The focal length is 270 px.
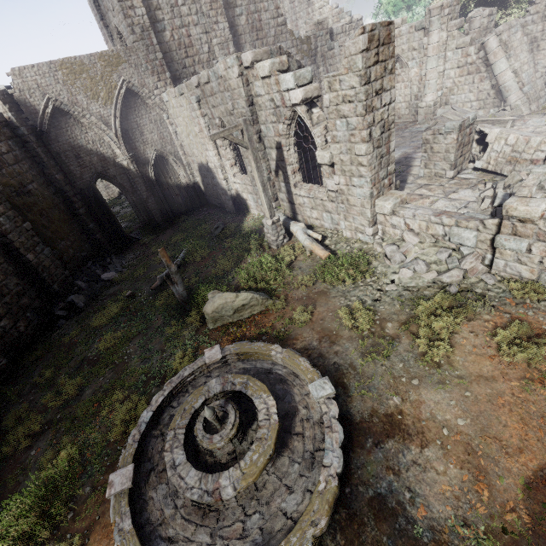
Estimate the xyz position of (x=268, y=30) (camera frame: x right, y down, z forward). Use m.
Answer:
(-0.34, -17.67, 19.88)

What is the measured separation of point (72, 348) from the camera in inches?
392

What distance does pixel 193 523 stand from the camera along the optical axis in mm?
4141

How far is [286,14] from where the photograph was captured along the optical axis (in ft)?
94.8

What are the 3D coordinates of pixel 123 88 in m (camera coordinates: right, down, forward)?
(-8.67, -10.70, 15.81)

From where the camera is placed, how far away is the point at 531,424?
4.20 meters

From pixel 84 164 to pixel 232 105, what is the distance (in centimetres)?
1026

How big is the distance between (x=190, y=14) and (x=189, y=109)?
760 centimetres

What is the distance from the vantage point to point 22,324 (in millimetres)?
11039

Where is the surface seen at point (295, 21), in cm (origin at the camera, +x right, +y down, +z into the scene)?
(236, -2621, 2848)

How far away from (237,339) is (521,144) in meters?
11.5

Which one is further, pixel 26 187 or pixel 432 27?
pixel 432 27

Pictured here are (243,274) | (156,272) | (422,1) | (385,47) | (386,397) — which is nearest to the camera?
(386,397)

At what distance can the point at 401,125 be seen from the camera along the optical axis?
64.6 ft

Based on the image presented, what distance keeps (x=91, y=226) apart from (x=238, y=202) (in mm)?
8796

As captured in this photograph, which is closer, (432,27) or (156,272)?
(156,272)

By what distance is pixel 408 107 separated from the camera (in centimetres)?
2008

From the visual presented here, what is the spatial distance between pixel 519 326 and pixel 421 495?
3.68 meters

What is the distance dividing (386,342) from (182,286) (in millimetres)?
6370

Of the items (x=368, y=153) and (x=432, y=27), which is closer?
(x=368, y=153)

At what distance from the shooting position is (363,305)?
7.11 meters

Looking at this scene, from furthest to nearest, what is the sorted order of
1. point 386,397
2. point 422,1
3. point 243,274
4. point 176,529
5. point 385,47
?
point 422,1 > point 243,274 > point 385,47 > point 386,397 > point 176,529

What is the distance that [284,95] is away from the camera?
30.7ft
